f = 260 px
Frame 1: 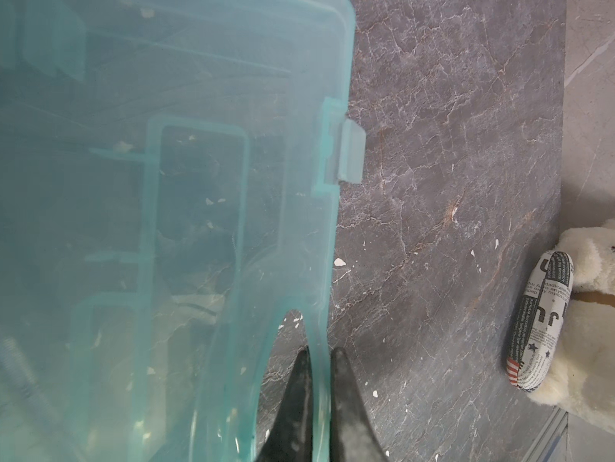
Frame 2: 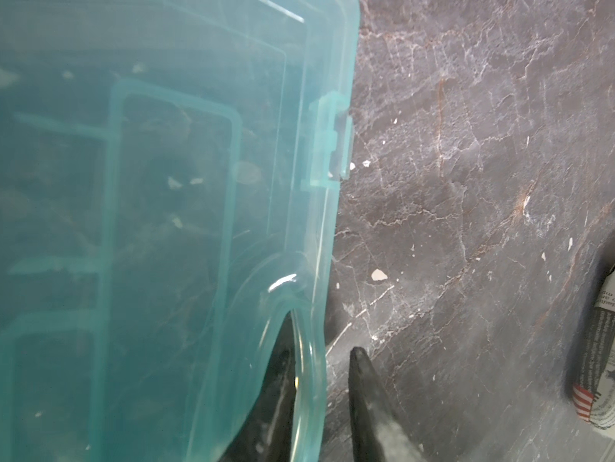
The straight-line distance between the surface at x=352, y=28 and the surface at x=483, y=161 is ten centimetres.
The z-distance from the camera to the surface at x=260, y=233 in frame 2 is nine centimetres.
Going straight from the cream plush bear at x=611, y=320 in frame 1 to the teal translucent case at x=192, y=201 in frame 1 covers forty-five centimetres.
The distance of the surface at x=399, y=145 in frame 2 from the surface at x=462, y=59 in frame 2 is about six centimetres.
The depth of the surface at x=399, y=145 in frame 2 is eleven centimetres.
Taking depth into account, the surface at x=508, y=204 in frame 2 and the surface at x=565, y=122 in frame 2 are nine centimetres apart.
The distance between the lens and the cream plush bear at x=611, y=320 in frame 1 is twenty-eight centimetres.
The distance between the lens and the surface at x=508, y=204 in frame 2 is fifteen centimetres.
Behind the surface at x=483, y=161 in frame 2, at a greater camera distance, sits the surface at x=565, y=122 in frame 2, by four centimetres.
